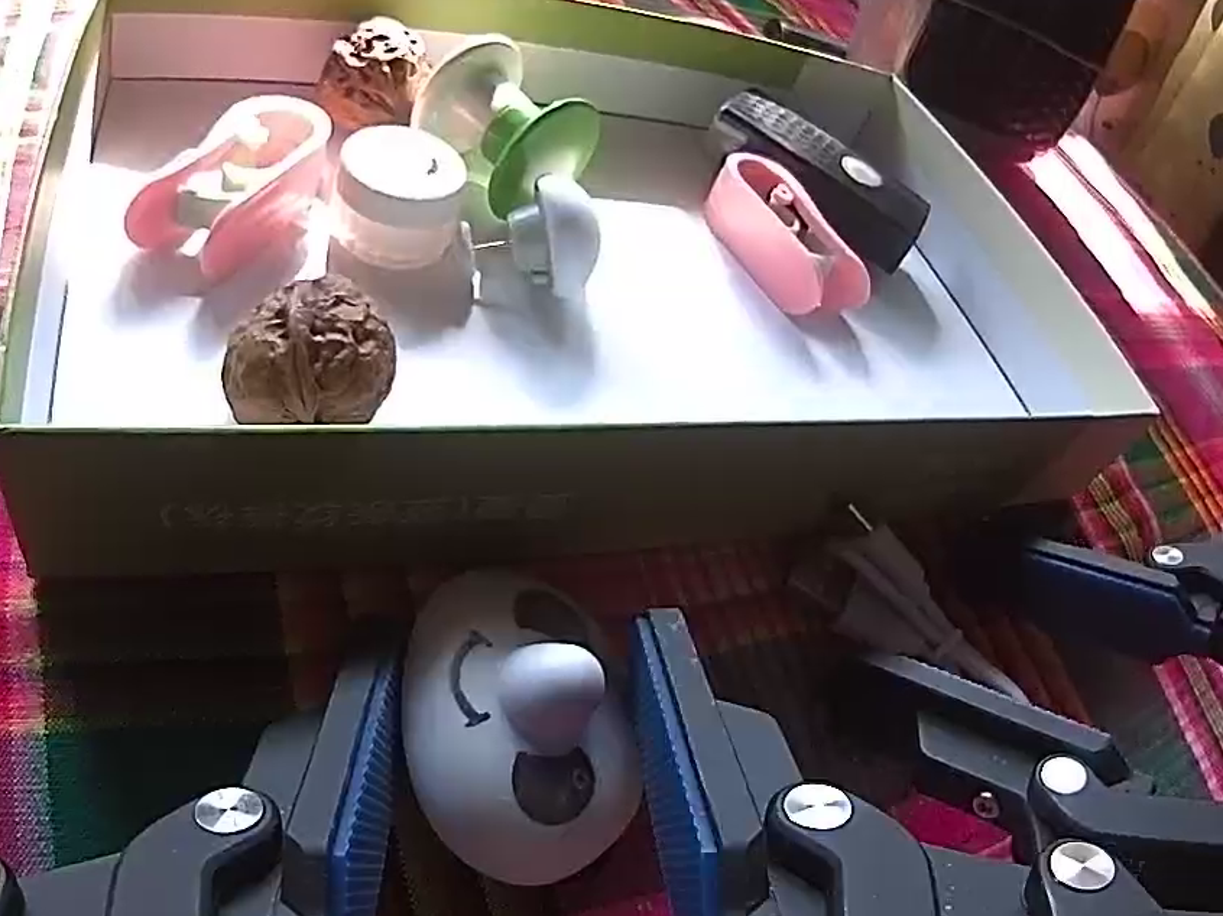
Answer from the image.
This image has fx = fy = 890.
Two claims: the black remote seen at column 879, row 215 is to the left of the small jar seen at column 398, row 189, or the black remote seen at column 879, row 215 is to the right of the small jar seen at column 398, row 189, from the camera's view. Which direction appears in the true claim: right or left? right
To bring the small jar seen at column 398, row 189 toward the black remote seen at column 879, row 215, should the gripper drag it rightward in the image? yes
